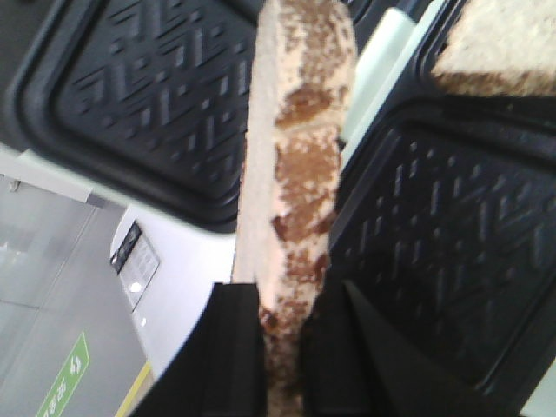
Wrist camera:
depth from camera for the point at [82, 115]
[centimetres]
roughly 21.1 cm
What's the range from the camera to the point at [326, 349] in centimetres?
roughly 8.6 cm
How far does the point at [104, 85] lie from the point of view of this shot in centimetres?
roughly 21.3 cm
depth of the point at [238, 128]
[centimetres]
roughly 24.2 cm
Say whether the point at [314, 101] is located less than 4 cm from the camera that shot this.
no
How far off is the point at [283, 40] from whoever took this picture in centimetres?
roughly 7.9 cm
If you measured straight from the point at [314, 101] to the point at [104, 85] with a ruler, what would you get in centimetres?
roughly 16.7 cm
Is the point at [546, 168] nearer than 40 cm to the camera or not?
yes
